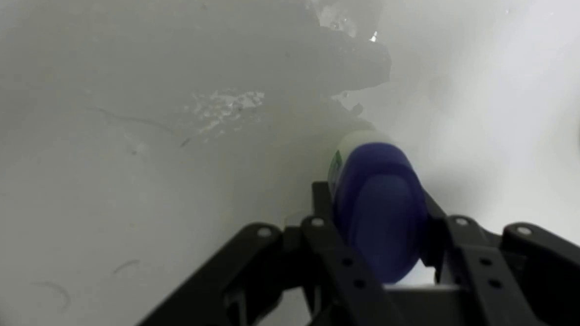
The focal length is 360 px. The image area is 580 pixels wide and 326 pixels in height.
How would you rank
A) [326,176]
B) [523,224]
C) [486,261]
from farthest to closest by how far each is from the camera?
1. [326,176]
2. [523,224]
3. [486,261]

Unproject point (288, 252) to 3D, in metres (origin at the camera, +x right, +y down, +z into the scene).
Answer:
(0.000, 0.029, 0.117)

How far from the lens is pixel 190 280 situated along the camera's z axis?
97 mm

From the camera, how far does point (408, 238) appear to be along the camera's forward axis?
13.7 centimetres

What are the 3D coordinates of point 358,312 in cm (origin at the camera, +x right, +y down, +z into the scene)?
(1.4, 3.2, 7.5)

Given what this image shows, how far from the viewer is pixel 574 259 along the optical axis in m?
0.101

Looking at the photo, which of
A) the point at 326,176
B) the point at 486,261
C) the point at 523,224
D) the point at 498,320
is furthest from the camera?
the point at 326,176

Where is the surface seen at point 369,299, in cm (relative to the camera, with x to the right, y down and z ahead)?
(1.8, 3.1, 8.1)

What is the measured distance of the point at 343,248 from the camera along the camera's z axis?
0.103 meters

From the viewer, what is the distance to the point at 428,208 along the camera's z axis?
0.138 m

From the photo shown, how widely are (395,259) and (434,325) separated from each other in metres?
0.057

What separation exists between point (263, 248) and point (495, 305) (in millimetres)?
63

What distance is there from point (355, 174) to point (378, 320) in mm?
72

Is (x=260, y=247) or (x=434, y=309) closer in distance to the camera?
(x=434, y=309)

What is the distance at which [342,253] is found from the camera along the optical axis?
10.0cm

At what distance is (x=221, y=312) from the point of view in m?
0.087

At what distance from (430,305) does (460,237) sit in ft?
0.112

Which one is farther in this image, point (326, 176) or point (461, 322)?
point (326, 176)

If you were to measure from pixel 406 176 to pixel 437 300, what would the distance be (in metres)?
0.057

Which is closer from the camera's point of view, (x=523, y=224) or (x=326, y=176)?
(x=523, y=224)

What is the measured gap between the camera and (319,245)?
10.7 centimetres

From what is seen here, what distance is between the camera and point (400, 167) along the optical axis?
13.9 cm

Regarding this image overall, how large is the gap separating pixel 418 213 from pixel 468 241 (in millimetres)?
26
